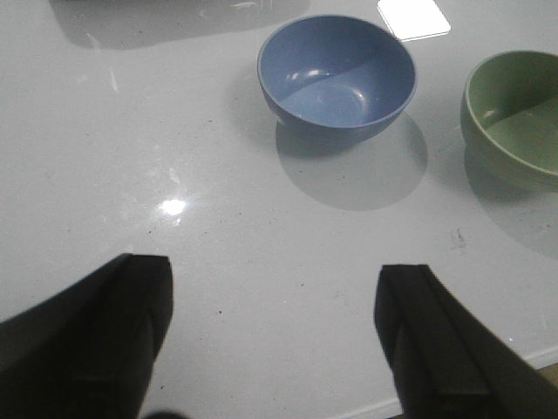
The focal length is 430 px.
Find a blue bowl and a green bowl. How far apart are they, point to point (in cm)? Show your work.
Blue bowl: pixel (337, 78), depth ≈ 42.5 cm
Green bowl: pixel (510, 98), depth ≈ 39.7 cm
Gap in the image plane ≈ 15.7 cm
Depth gap = 42.5 - 39.7 = 2.8 cm
Total distance = √(gap in the image plane² + depth gap²) = √(15.7² + 2.8²) = 15.9 cm
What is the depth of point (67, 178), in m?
0.364
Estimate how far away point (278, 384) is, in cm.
28.5
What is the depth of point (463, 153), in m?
0.389
